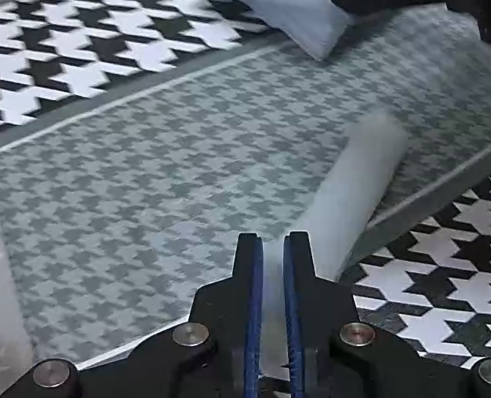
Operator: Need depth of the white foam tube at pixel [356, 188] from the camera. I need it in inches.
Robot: That's 6.4in.
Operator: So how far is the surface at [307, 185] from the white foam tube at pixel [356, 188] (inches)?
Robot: Around 0.8in, point to point.
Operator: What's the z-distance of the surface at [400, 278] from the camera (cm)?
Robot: I'd estimate 15.3cm.
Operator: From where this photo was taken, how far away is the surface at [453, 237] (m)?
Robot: That's 0.161m.
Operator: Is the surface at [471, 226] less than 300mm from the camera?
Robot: yep
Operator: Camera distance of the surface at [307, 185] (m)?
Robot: Roughly 0.175m.
